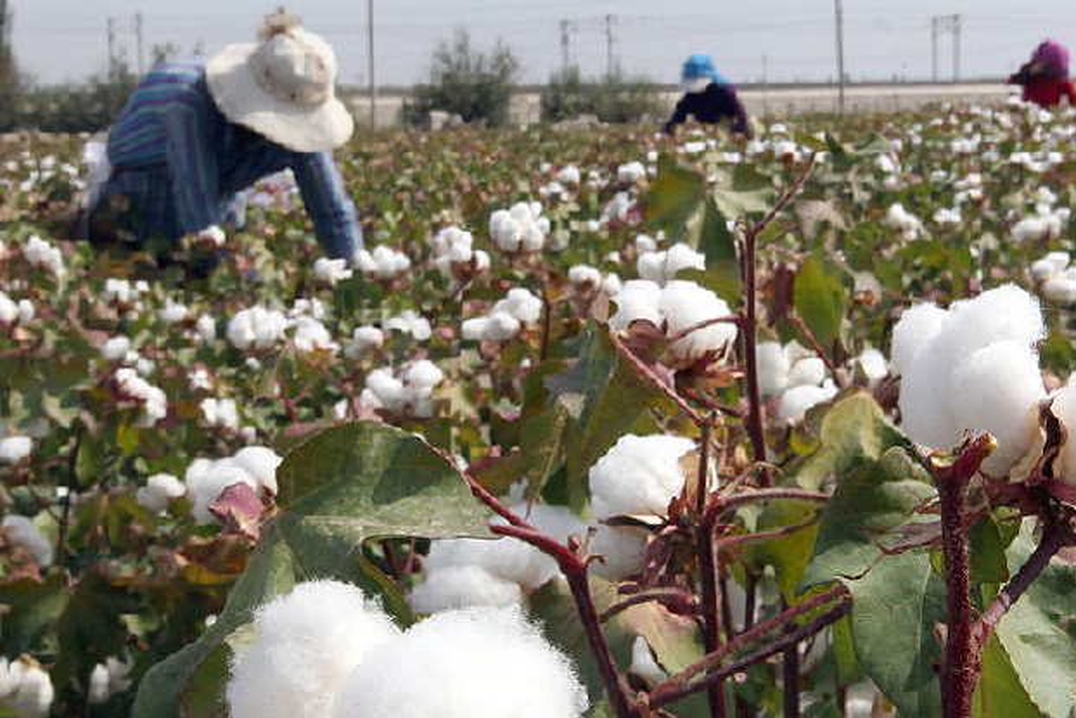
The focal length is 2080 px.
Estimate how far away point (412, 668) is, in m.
0.58
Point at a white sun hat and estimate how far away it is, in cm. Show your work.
Location: (282, 87)
Edge pixels: (229, 45), (346, 141)
Apparent size = sqrt((346 - 229)^2 + (141 - 45)^2) = 151 px
Physical size ≈ 32.5 cm
Distance from the camera = focal length * physical size / apparent size = 2080 * 32.5 / 151 = 447.7 cm
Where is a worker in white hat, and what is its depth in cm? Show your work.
Location: (230, 142)
Edge pixels: (85, 215), (334, 97)
Apparent size = sqrt((334 - 85)^2 + (215 - 97)^2) = 276 px
Physical size ≈ 61.3 cm
Distance from the camera = focal length * physical size / apparent size = 2080 * 61.3 / 276 = 462.0 cm
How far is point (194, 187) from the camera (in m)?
4.62
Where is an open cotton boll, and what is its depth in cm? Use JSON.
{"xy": [301, 663], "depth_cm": 61.3}
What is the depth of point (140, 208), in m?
4.75
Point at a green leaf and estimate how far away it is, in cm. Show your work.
Location: (377, 487)
Edge pixels: (277, 469), (486, 511)
Apparent size = sqrt((486 - 277)^2 + (511 - 469)^2) = 213 px
Physical size ≈ 7.3 cm
Distance from the camera = focal length * physical size / apparent size = 2080 * 7.3 / 213 = 71.3 cm
